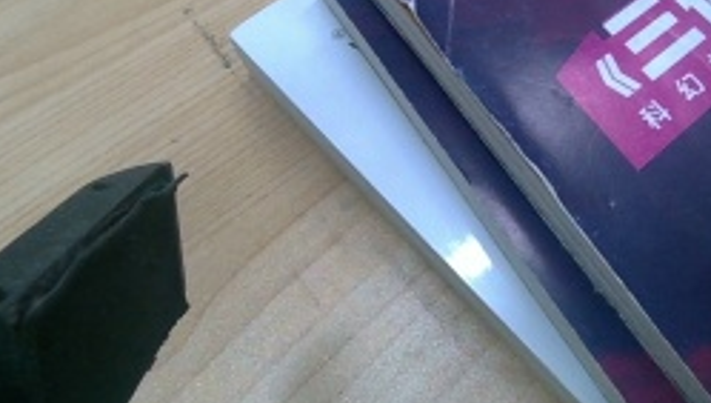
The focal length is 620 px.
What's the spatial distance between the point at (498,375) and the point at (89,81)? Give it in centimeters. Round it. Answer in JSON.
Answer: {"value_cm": 14}
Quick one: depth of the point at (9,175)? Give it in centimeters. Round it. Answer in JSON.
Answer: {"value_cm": 17}
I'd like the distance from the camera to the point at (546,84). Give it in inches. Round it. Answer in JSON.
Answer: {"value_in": 4}
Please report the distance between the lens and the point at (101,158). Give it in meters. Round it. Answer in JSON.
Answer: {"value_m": 0.17}
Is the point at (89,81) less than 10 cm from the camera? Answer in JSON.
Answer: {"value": false}
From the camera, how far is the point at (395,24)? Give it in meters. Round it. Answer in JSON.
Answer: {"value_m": 0.13}
